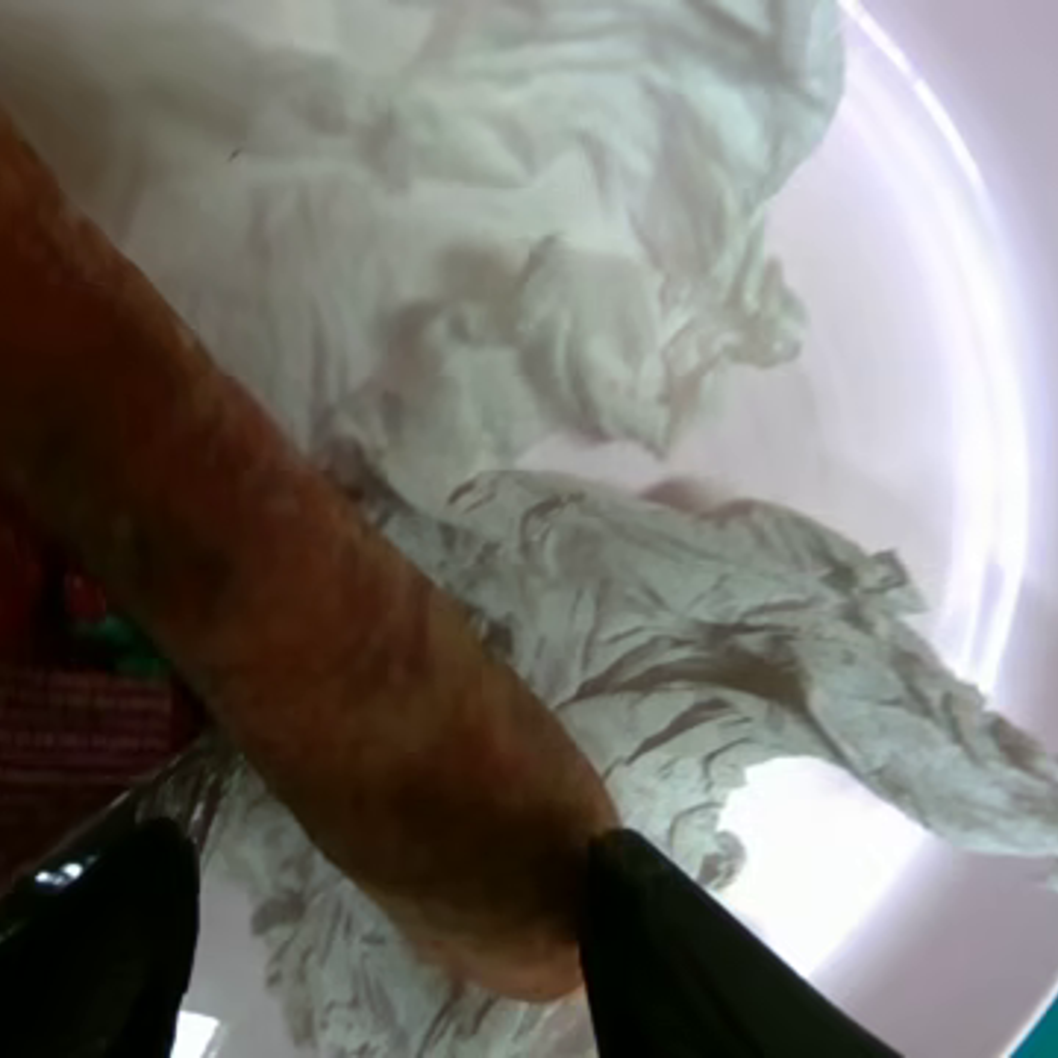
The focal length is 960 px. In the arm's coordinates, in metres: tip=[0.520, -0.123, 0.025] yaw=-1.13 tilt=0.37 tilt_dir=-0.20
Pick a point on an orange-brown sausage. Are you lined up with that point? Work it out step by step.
Orange-brown sausage: at (430, 774)
Where the gripper would land: (380, 869)
Gap right in the image ≈ 0.003 m
Gap up in the image ≈ 0.013 m
Image right, in the arm's axes = (cos(yaw), sin(yaw)) = (cos(-1.13), sin(-1.13)) = (0.427, -0.904)
Image up, in the arm's axes = (-sin(yaw), cos(yaw)) = (0.904, 0.427)
Move = gap right × image right + gap up × image up = 0.003 × (0.427, -0.904) + 0.013 × (0.904, 0.427) = (0.013, 0.003) m
New position = tip + move = (0.520, -0.123) + (0.013, 0.003) = (0.533, -0.120) m
Length of the move = √(0.013² + 0.003²) = 0.013 m
Lined up (within 0.02 m)? 0.013 < 0.02, so yes
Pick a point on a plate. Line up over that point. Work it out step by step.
Plate: at (997, 421)
Where the gripper would land: (380, 869)
Gap right in the image ≈ 0.082 m
Gap up in the image ≈ 0.044 m
Image right, in the arm's axes = (cos(yaw), sin(yaw)) = (cos(-1.13), sin(-1.13)) = (0.427, -0.904)
Image up, in the arm's axes = (-sin(yaw), cos(yaw)) = (0.904, 0.427)
Move = gap right × image right + gap up × image up = 0.082 × (0.427, -0.904) + 0.044 × (0.904, 0.427) = (0.075, -0.055) m
New position = tip + move = (0.520, -0.123) + (0.075, -0.055) = (0.595, -0.178) m
Length of the move = √(0.075² + (-0.055)²) = 0.093 m
Lined up to begin with (within 0.02 m)? 0.093 ≥ 0.02, so no
